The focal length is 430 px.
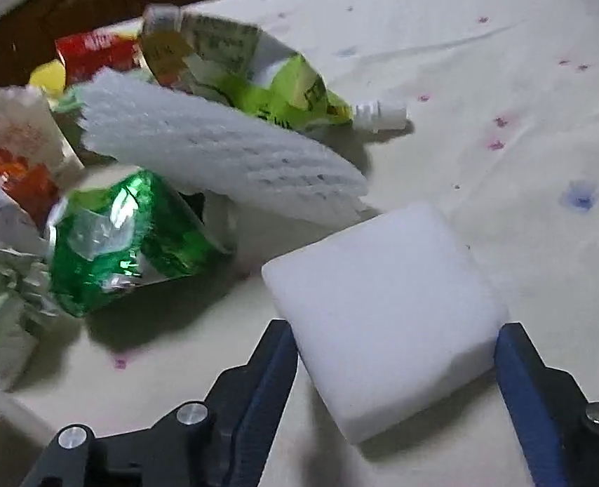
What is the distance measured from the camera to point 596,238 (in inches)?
5.31

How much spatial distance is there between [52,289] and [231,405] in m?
0.118

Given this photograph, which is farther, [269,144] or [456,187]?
[456,187]

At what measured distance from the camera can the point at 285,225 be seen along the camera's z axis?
0.603 feet

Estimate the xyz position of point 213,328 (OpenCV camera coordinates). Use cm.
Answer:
(-3.4, 3.2, 16.2)

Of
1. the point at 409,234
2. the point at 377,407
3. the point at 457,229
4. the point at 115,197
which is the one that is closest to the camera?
the point at 377,407

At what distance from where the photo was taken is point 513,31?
0.769 ft

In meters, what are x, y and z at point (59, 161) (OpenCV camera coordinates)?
(-0.170, -0.052, 0.264)

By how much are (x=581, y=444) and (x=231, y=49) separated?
19.0 cm

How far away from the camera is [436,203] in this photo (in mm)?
168

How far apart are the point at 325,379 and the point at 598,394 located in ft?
0.273

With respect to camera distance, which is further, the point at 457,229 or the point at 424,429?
the point at 457,229

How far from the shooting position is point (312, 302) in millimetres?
125

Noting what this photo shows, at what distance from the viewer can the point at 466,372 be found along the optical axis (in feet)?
0.355

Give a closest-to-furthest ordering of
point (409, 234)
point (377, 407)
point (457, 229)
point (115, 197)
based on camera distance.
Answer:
point (377, 407)
point (409, 234)
point (457, 229)
point (115, 197)

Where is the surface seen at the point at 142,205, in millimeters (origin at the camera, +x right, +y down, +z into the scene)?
(-60, -13, 155)

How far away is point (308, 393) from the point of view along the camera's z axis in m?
0.135

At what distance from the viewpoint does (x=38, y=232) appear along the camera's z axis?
182 mm

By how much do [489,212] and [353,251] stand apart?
65 millimetres

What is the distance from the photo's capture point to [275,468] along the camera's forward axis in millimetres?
122

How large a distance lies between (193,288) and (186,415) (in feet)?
0.339

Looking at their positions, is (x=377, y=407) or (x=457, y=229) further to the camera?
(x=457, y=229)
